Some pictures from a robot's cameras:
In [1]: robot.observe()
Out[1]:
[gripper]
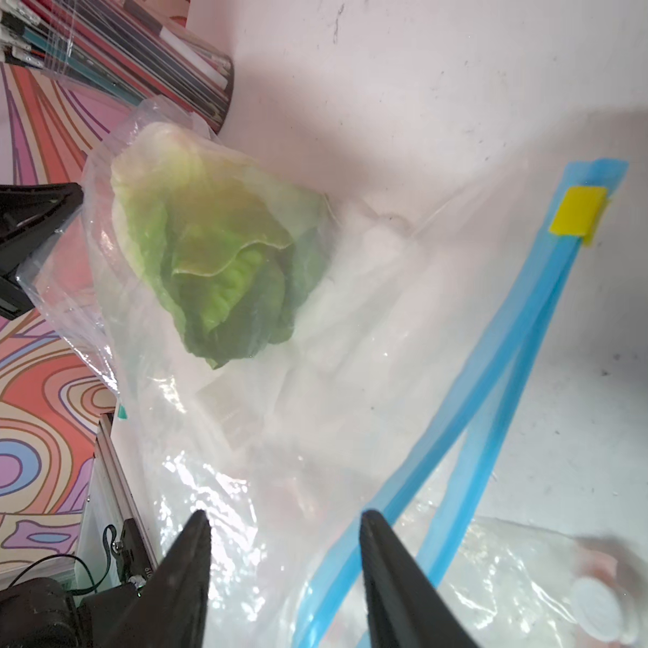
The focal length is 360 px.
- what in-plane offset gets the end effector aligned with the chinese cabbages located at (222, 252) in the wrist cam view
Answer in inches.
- Left by 1.3 in and up by 1.4 in
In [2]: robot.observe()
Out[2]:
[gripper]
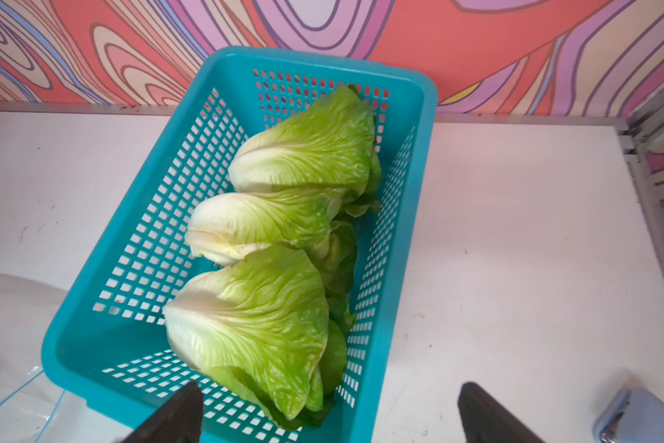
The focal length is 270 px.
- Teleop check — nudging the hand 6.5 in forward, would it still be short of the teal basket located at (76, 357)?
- No
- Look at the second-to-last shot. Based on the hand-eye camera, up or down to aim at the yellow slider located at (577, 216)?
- Up
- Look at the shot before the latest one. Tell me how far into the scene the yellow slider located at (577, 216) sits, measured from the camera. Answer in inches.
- 4.7 in
